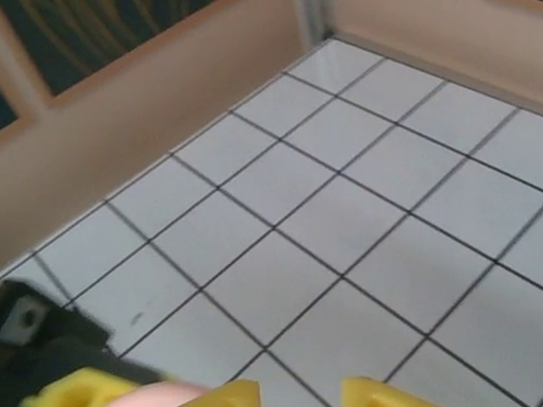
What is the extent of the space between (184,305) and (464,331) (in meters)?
0.263

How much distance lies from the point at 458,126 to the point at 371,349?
29.7 centimetres

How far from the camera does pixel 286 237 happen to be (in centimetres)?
59.2

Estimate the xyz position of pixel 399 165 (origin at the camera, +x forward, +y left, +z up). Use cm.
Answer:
(62.6, -14.1, 4.2)

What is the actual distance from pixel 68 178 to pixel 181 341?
303 mm

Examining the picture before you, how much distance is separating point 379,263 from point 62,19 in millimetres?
438

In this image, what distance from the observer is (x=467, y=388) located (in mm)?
442

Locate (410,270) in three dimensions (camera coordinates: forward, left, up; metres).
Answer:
(0.529, -0.130, -0.063)

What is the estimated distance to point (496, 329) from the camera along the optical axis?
0.469 meters

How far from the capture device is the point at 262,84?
31.16 inches

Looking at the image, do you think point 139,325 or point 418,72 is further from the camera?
point 418,72

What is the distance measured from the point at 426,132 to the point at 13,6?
46.9 cm

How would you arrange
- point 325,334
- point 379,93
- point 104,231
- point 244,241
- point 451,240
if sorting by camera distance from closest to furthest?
1. point 325,334
2. point 451,240
3. point 244,241
4. point 104,231
5. point 379,93

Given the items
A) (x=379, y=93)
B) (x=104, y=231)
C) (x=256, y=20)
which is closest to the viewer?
(x=104, y=231)

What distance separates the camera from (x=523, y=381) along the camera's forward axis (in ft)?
1.427

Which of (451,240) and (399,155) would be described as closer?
(451,240)

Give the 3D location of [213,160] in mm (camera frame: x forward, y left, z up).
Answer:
(702, 71, 52)

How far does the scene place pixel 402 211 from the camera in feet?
1.900

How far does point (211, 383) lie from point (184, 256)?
0.502 ft

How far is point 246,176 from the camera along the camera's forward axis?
0.670 metres

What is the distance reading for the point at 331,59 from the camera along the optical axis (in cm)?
79.5

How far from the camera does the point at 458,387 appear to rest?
44.4 cm

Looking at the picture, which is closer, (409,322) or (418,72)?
(409,322)
